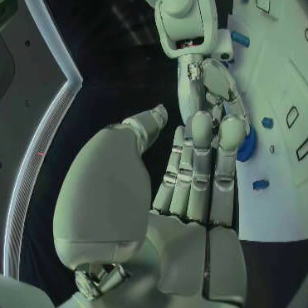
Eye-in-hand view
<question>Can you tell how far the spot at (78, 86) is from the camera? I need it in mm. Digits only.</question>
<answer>956</answer>
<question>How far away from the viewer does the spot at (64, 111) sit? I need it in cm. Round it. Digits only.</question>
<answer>86</answer>
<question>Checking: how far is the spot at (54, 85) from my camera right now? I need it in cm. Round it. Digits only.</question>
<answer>72</answer>
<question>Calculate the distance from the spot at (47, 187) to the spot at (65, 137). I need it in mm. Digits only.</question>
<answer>391</answer>
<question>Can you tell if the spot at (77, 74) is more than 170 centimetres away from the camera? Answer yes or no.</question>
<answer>no</answer>
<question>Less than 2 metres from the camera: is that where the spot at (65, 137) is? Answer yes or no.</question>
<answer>yes</answer>
